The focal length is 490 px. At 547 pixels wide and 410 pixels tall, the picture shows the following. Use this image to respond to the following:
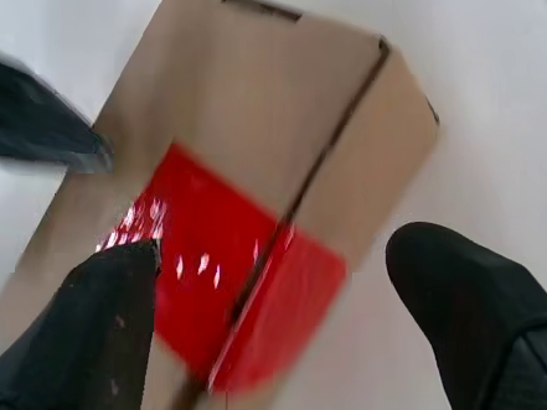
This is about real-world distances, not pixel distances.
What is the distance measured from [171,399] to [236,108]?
8.2cm

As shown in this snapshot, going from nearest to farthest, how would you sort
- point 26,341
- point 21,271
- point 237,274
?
point 26,341 → point 237,274 → point 21,271

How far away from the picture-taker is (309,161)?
0.127 m

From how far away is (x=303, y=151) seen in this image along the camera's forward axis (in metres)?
0.128

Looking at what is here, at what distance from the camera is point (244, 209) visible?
0.438ft

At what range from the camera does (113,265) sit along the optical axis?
79mm

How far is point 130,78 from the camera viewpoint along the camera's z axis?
172 mm

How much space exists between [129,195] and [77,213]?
0.026 meters

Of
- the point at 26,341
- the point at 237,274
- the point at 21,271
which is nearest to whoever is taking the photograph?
the point at 26,341

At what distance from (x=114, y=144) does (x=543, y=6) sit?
15.6 centimetres

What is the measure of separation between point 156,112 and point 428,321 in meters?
0.111

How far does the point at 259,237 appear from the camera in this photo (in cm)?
13.0

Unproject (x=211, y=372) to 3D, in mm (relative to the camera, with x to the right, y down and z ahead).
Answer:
(-16, 44, 127)

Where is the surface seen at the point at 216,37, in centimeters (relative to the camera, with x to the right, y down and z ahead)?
(-1.8, -5.3, 15.5)

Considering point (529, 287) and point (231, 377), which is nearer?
point (529, 287)

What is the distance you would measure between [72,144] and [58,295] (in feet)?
0.289

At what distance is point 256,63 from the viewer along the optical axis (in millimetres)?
144

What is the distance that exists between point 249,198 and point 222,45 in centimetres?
5.3

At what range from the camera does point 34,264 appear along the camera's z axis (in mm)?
178

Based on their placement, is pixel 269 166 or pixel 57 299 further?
pixel 269 166

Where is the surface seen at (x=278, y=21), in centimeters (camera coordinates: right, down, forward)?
(0.1, -5.3, 14.3)

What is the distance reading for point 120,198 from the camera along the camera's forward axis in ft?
0.525

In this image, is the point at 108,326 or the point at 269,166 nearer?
the point at 108,326
